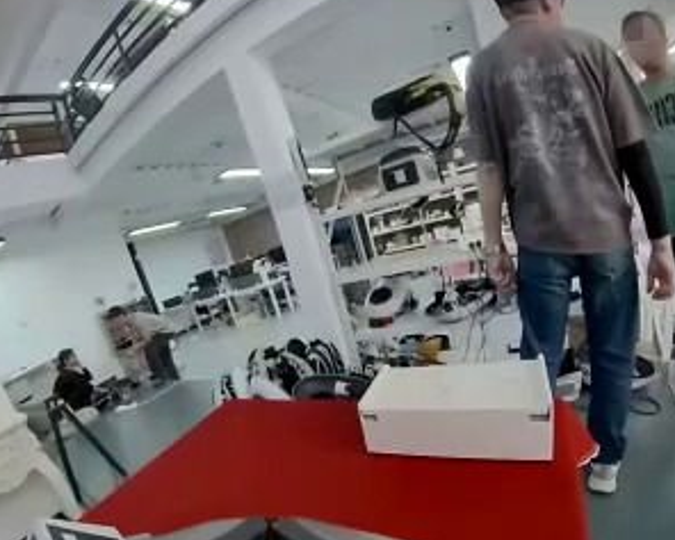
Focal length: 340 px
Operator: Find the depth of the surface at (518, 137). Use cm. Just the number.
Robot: 101
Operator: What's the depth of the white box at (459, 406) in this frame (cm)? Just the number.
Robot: 39
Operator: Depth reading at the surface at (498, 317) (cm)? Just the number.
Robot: 204
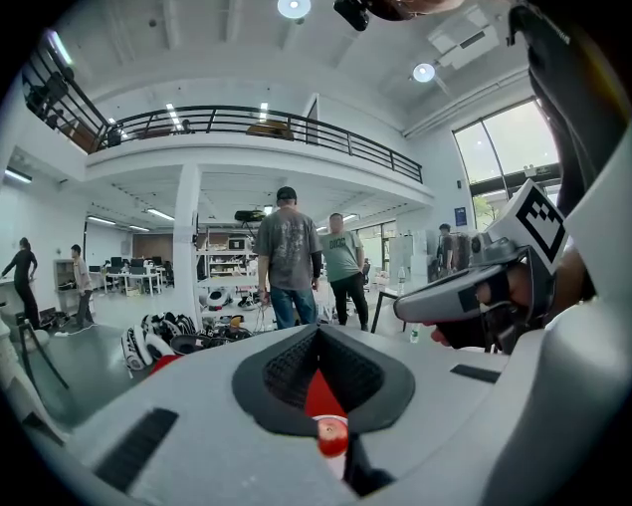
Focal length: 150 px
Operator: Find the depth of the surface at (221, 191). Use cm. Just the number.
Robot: 296
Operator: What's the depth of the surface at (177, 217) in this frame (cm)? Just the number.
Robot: 147
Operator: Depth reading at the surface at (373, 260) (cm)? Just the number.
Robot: 601
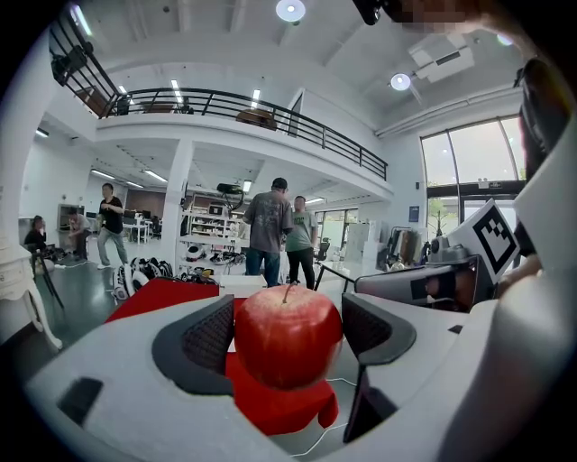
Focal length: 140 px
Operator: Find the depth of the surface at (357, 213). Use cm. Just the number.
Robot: 486
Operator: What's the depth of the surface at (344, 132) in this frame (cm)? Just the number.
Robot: 323
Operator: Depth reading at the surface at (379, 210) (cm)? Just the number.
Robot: 402
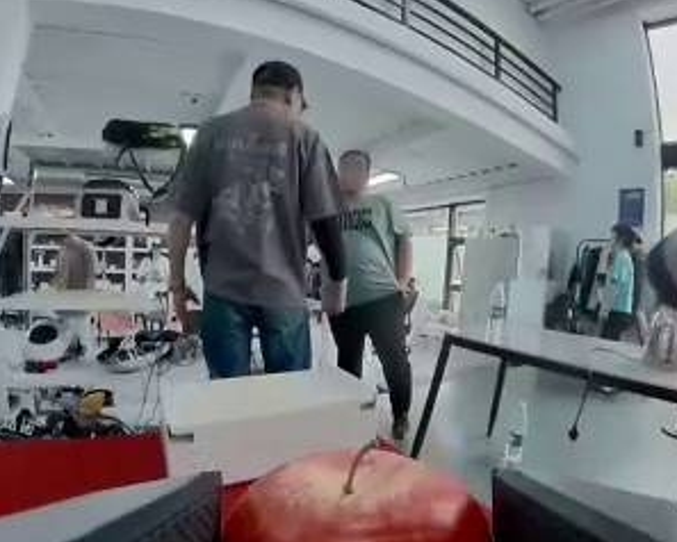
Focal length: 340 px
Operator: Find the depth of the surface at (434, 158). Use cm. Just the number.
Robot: 446
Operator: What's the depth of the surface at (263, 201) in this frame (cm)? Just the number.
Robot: 110
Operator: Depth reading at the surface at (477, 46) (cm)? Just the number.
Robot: 319
